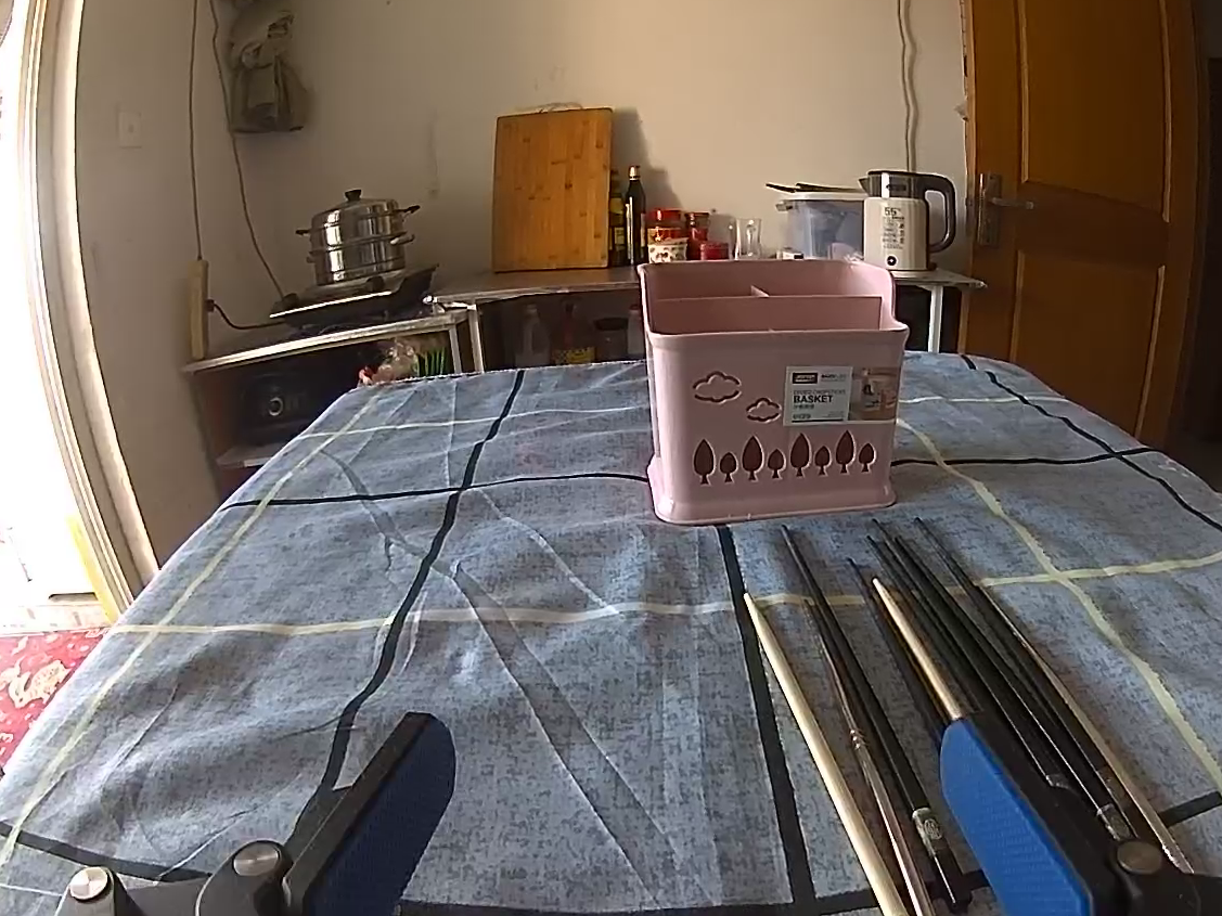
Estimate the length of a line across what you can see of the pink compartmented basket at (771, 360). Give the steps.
Real span ≈ 14.2 cm
Edges: (650, 394), (898, 383)
Span in pixels = √((898 - 650)² + (394 - 383)²) = 248 px
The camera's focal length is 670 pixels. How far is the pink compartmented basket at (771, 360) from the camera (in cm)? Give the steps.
Distance from the camera = focal length × real span / span in pixels = 670 × 14.2 / 248 = 38.4 cm
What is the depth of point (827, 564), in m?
0.340
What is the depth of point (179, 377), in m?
1.164
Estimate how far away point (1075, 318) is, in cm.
148.9
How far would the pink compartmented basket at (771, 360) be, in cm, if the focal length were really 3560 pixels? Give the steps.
Distance from the camera = focal length × real span / span in pixels = 3560 × 14.2 / 248 = 203.8 cm
